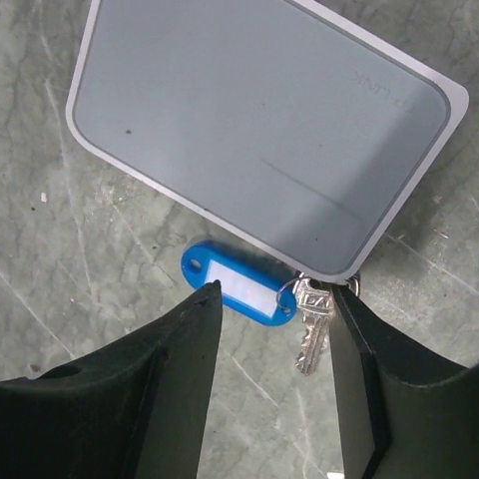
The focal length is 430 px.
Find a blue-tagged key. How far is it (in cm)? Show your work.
Position in the image: (257, 296)
Edges: (183, 255), (293, 315)
Size in the image = √((293 − 183)² + (315 − 255)²) = 125 px
True size ≈ 4.9 cm
Distance from the camera = focal length × true size / size in the image = 430 × 4.9 / 125 = 16.9 cm
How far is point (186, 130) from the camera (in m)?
0.13
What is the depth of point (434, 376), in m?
0.07
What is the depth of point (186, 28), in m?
0.12
